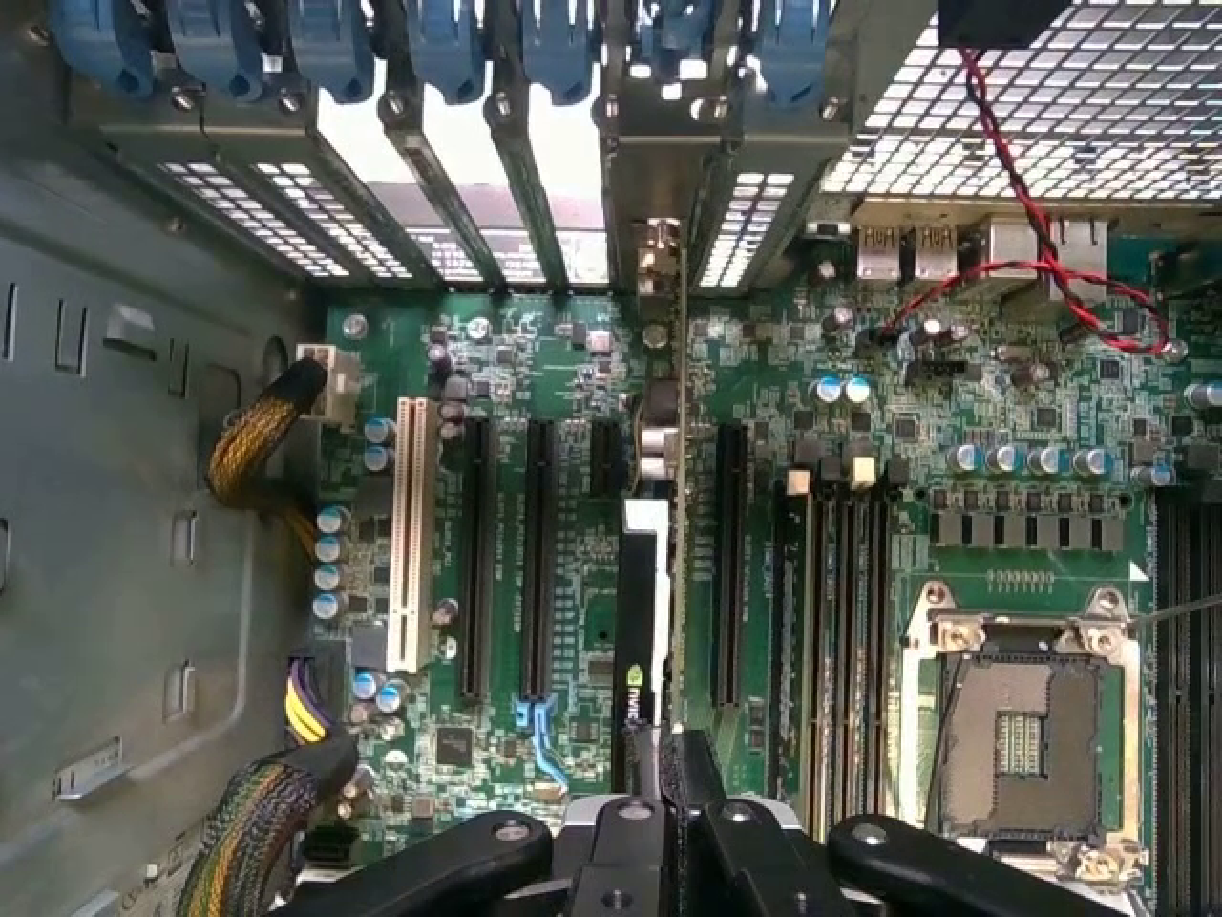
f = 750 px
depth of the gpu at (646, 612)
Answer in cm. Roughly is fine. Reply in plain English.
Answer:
From where the picture was taken, the gpu at (646, 612) is about 18 centimeters away.
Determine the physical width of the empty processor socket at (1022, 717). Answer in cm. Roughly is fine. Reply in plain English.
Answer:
The empty processor socket at (1022, 717) measures 5 centimeters across.
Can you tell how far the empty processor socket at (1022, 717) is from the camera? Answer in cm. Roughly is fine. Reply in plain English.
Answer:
The range from the camera to the empty processor socket at (1022, 717) is 24 centimeters.
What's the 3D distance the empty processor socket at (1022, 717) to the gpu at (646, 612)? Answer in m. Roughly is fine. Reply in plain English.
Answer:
The vector from the empty processor socket at (1022, 717) to the gpu at (646, 612) has a length of 0.14 meters.
